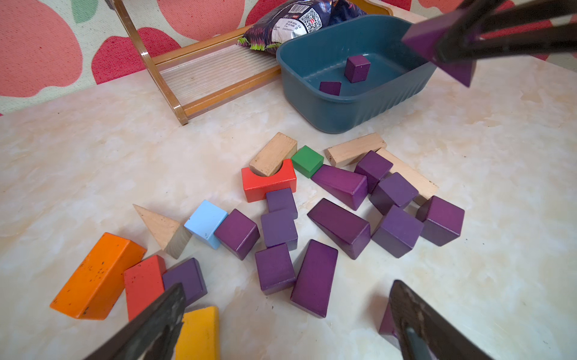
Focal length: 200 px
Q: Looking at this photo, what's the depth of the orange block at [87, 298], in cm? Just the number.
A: 16
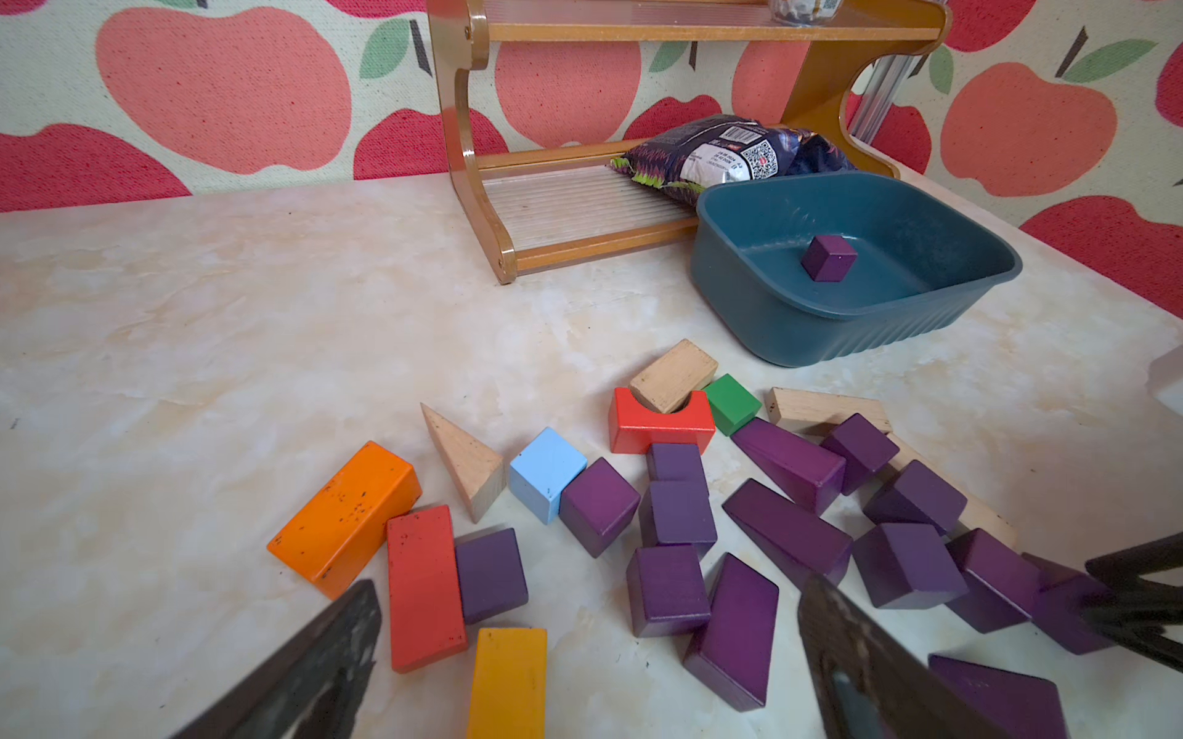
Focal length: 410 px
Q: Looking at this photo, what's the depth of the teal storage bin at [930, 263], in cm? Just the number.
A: 37
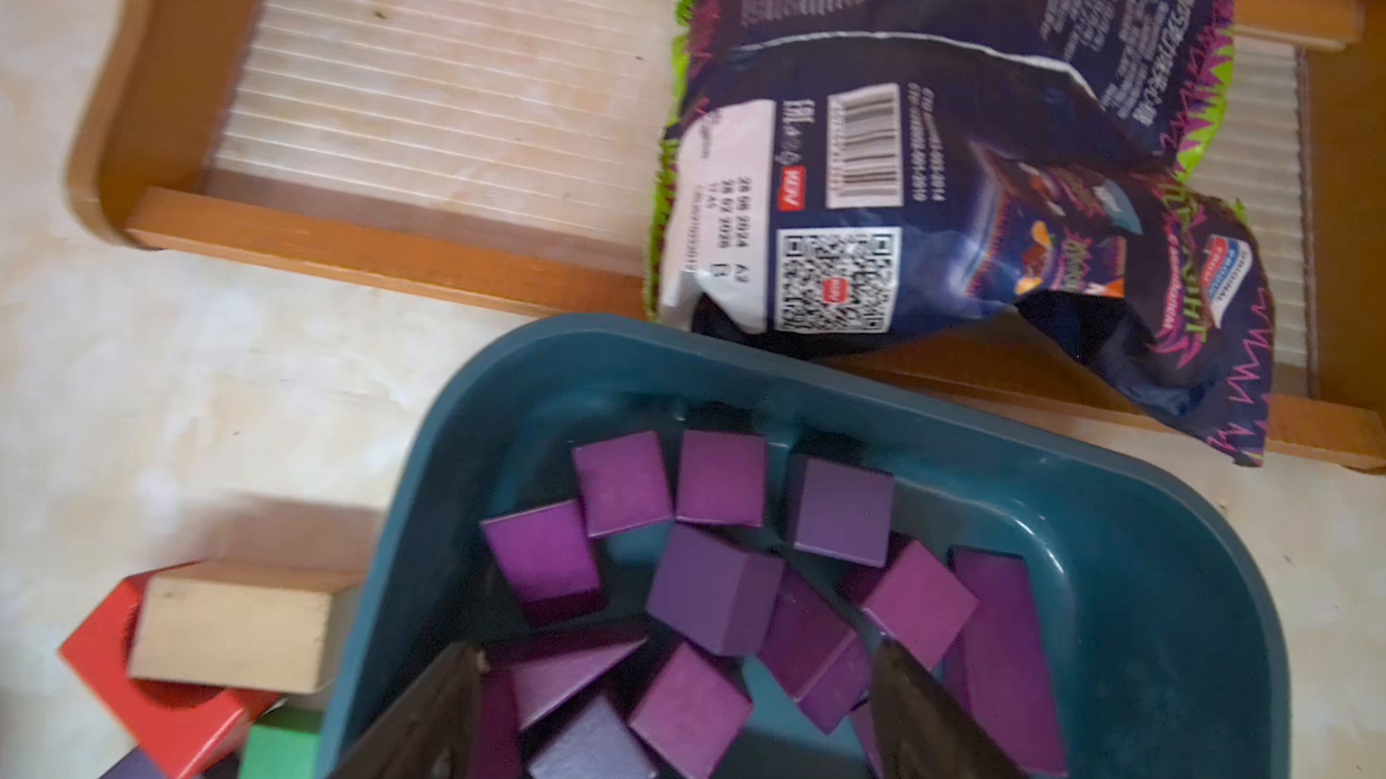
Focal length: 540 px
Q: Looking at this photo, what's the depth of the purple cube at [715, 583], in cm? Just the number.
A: 18
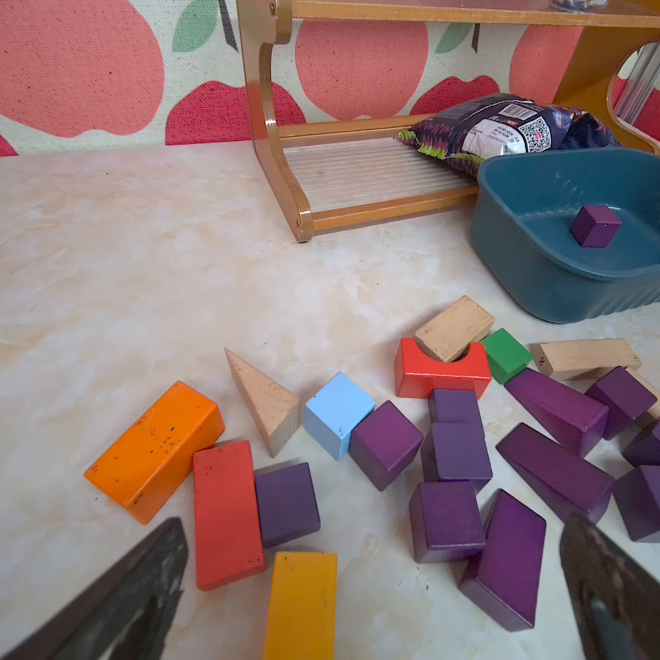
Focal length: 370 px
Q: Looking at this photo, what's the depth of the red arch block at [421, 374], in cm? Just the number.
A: 23
